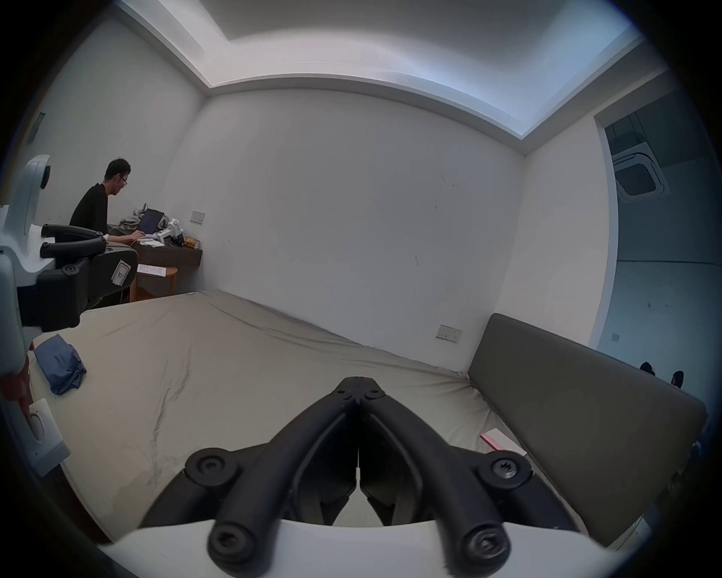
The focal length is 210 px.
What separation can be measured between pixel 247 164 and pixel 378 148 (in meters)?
1.021

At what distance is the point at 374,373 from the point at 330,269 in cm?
71.7

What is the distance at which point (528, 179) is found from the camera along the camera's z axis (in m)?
1.190

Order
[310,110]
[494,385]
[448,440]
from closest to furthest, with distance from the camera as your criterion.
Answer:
[448,440] < [494,385] < [310,110]

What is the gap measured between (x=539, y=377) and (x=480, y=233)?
3.310 ft

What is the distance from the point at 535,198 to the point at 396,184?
1.030 metres

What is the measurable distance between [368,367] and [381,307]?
0.435 metres

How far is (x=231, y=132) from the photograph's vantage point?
131.7 cm

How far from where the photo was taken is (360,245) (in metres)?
1.368

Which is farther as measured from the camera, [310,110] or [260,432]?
[310,110]

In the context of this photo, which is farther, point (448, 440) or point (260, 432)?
point (448, 440)

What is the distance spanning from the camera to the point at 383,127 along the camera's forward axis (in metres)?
1.277

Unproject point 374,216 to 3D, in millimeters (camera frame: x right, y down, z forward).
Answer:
(88, -480, 1347)

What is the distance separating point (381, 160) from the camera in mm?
1308

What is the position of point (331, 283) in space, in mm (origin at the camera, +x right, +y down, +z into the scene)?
(-197, -38, 1399)

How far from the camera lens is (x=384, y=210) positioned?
1.340 meters

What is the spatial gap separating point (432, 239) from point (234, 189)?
1541 mm

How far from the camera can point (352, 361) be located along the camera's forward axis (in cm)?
112.0

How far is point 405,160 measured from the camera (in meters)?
1.299

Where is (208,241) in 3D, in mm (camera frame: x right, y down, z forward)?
(-1248, -390, 1422)

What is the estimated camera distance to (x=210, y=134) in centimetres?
131.9

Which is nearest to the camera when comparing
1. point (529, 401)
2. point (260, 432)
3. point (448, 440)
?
point (260, 432)

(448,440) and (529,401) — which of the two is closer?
(448,440)
